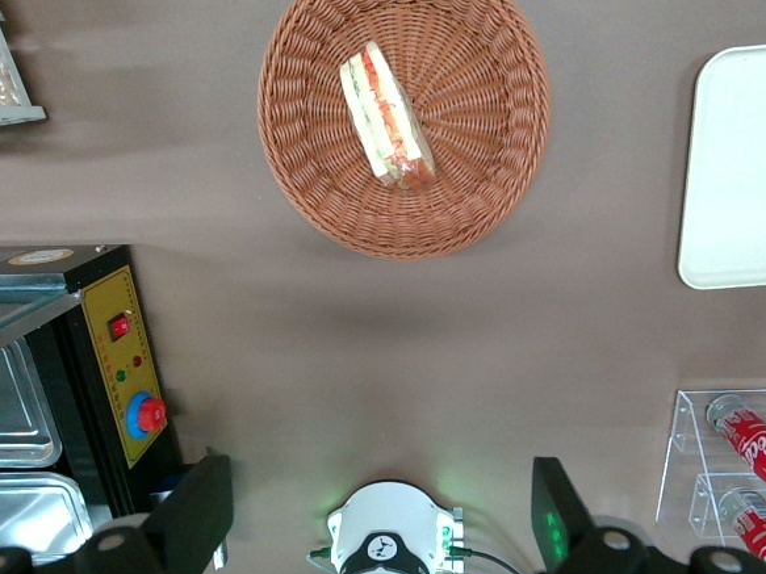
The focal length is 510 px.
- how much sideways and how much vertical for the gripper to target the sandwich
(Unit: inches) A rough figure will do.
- Left: 1 inch, up: 7 inches
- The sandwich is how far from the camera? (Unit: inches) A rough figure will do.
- About 19 inches
